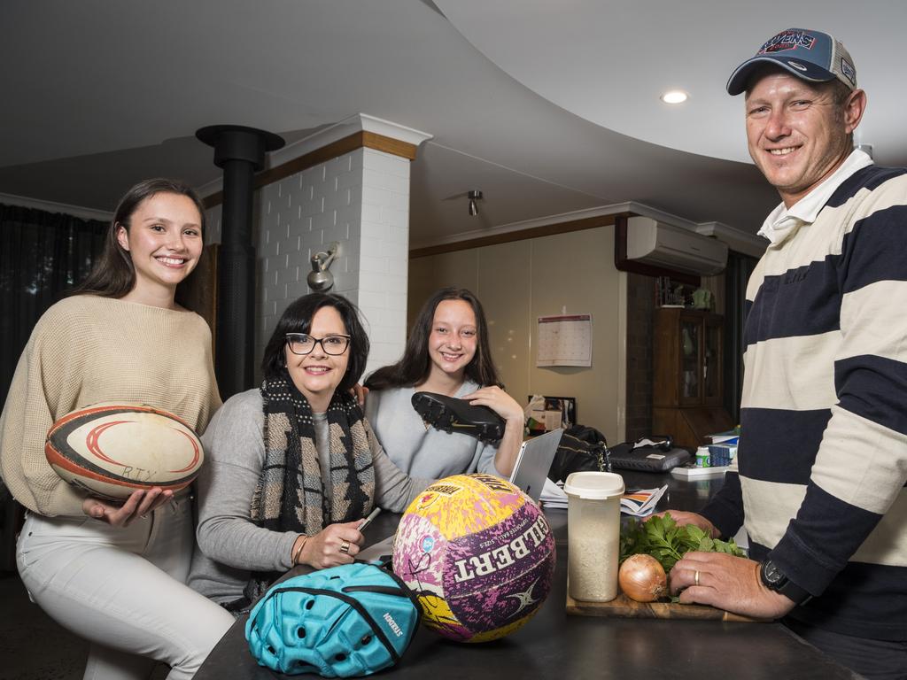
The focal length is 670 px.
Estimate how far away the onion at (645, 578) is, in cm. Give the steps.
Edge pixels: (642, 553), (642, 603)
Physical size ≈ 7.6 cm
Apparent size = 603 − 553 = 50 px
Depth = focal length × physical size ÷ apparent size = 670 × 7.6 ÷ 50 = 101.8 cm
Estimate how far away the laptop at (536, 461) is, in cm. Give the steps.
Edge pixels: (561, 428), (535, 501)
Physical size ≈ 20.3 cm
Apparent size = √((561 − 535)² + (501 − 428)²) = 77 px
Depth = focal length × physical size ÷ apparent size = 670 × 20.3 ÷ 77 = 176.6 cm
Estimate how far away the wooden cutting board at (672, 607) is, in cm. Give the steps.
Edge pixels: (566, 611), (760, 619)
Physical size ≈ 29.0 cm
Apparent size = √((760 − 566)² + (619 − 611)²) = 194 px
Depth = focal length × physical size ÷ apparent size = 670 × 29.0 ÷ 194 = 100.2 cm
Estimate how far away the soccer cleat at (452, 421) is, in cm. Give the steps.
Edge pixels: (411, 404), (505, 428)
Physical size ≈ 31.5 cm
Apparent size = √((505 − 411)² + (428 − 404)²) = 97 px
Depth = focal length × physical size ÷ apparent size = 670 × 31.5 ÷ 97 = 217.6 cm
